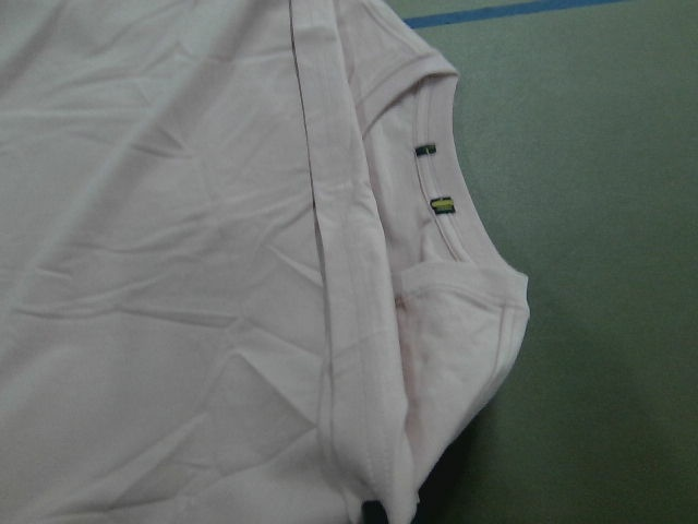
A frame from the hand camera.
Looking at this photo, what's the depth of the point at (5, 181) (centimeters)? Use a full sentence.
From the viewpoint of this photo, the point at (5, 181) is 32.6 cm away.
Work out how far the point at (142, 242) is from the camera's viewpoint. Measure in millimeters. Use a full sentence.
Relative to the camera, the point at (142, 242) sits at a depth of 303 mm.
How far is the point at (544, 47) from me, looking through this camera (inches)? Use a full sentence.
The point at (544, 47) lies at roughly 13.1 in from the camera.
